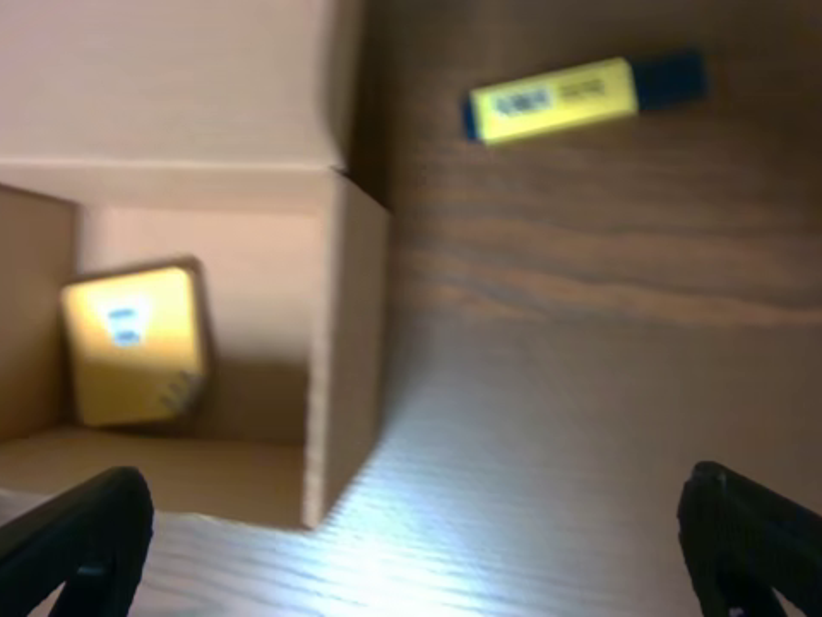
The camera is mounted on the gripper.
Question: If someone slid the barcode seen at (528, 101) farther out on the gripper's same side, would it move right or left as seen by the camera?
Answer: Right.

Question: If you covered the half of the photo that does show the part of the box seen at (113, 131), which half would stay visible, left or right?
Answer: Right.

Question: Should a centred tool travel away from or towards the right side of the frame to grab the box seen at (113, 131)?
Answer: Away from.

